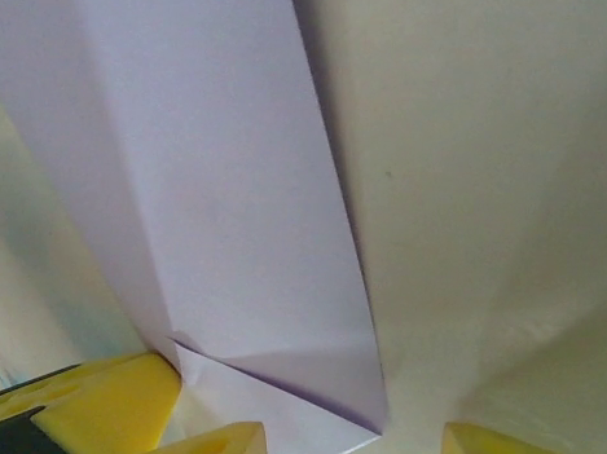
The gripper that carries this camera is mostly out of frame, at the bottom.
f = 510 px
Is the paper near [149, 74] at a distance of less than 5 centimeters from the tips of the gripper fingers?
A. Yes B. No
=> B
